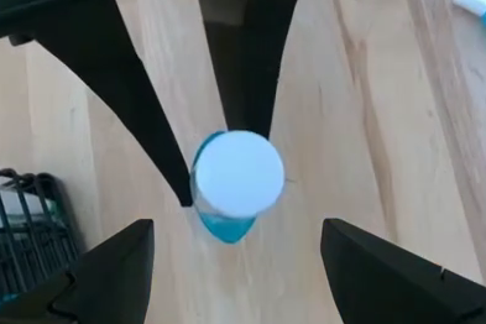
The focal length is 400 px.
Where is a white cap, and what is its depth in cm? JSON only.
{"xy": [239, 168], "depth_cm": 9.9}
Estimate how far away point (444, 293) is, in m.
0.07
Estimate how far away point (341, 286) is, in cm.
9.4
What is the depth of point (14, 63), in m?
0.31
